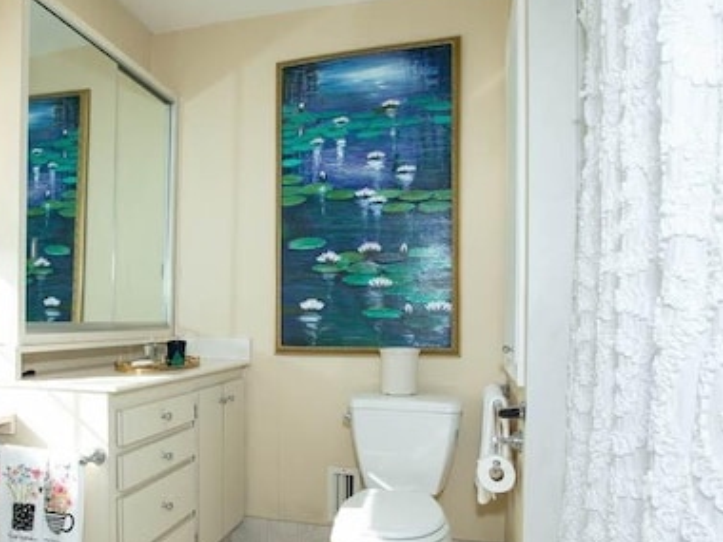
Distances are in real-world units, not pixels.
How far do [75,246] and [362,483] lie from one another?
4.98 ft

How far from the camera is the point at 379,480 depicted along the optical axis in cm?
207

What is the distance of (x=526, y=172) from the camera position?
173 centimetres

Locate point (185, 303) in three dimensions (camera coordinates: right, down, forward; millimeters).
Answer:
(-873, 161, 2536)

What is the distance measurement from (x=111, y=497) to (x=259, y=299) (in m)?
1.21

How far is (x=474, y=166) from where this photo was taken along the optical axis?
7.94 feet

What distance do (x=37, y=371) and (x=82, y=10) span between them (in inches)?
59.1

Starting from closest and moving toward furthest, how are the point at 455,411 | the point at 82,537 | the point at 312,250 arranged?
the point at 82,537, the point at 455,411, the point at 312,250

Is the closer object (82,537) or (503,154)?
(82,537)

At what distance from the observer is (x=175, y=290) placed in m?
2.55

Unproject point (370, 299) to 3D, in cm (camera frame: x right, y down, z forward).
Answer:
(2, 13, 240)

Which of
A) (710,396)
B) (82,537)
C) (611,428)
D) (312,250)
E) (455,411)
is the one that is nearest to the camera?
(710,396)

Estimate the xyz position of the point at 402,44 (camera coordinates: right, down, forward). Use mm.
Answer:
(154, -979, 2511)

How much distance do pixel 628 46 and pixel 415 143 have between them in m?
1.50

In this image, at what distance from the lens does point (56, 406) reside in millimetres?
1445

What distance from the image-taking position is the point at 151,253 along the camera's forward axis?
2399mm

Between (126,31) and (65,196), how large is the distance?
1.06 m

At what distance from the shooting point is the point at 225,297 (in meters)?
2.51

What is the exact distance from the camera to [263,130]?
2561 mm

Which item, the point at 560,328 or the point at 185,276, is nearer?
the point at 560,328

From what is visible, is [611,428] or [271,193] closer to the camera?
[611,428]

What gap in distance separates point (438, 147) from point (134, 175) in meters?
1.33

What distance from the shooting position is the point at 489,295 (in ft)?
7.78
